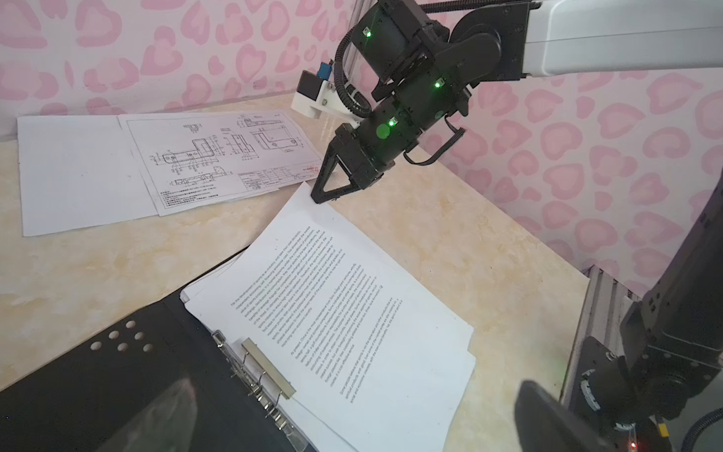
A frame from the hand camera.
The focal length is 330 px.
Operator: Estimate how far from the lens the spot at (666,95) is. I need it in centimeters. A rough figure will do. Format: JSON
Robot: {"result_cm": 55}
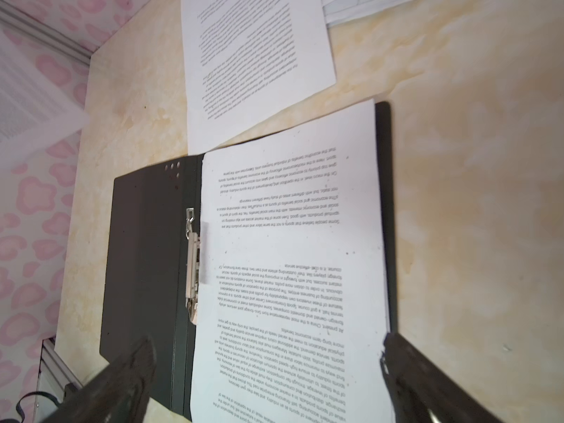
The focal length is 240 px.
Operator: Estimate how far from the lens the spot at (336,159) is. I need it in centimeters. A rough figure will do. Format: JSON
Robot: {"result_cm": 20}
